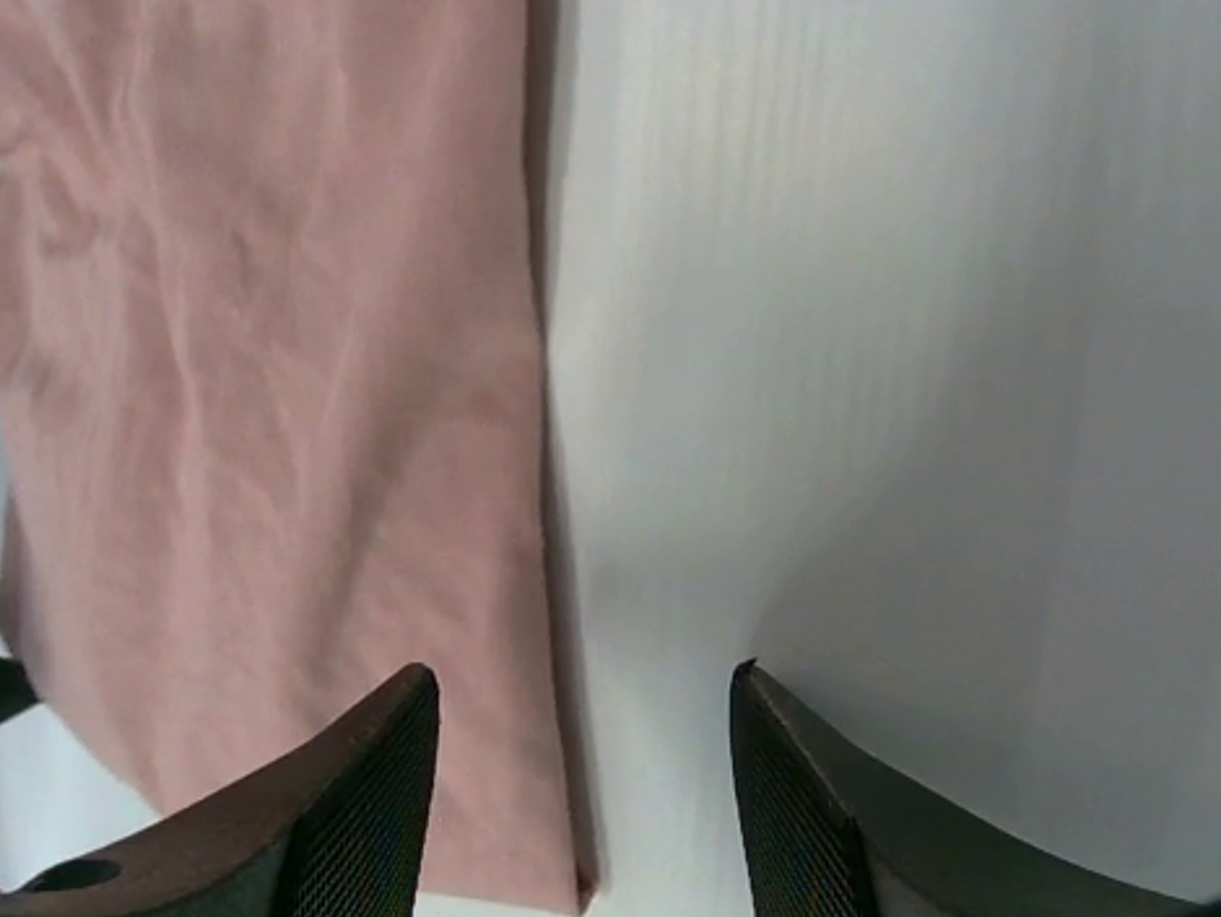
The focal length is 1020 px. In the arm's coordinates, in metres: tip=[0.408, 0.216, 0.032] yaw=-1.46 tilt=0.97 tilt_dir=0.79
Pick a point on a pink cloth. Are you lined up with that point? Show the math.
Pink cloth: at (248, 292)
Spot straight below the gripper: (681, 631)
Gap right in the picture ≈ -0.083 m
Gap up in the picture ≈ 0.057 m
Picture right, in the arm's axes = (cos(yaw), sin(yaw)) = (cos(-1.46), sin(-1.46)) = (0.111, -0.994)
Picture up, in the arm's axes = (-sin(yaw), cos(yaw)) = (0.994, 0.111)
Move = gap right × picture right + gap up × picture up = -0.083 × (0.111, -0.994) + 0.057 × (0.994, 0.111) = (0.047, 0.089) m
Target = tip + move = (0.408, 0.216) + (0.047, 0.089) = (0.455, 0.305) m
Distance to move = √(0.047² + 0.089²) = 0.101 m
Lined up (within 0.02 m)? 0.101 ≥ 0.02, so no
